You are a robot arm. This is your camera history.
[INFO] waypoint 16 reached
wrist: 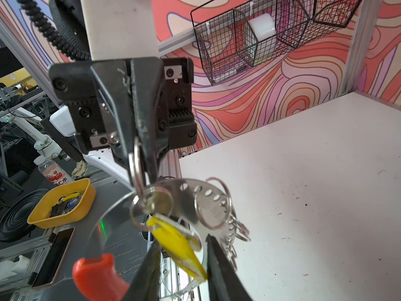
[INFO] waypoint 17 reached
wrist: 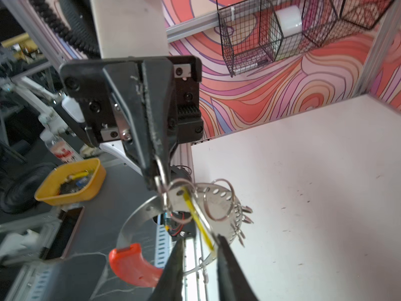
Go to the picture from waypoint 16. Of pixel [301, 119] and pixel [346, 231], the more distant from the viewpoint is pixel [301, 119].
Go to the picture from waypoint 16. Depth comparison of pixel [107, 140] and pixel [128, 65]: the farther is pixel [107, 140].
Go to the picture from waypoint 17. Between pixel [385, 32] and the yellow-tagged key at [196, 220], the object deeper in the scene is pixel [385, 32].
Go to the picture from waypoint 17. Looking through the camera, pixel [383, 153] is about 49.7 cm away.
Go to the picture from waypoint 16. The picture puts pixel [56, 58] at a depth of 47.0 cm.
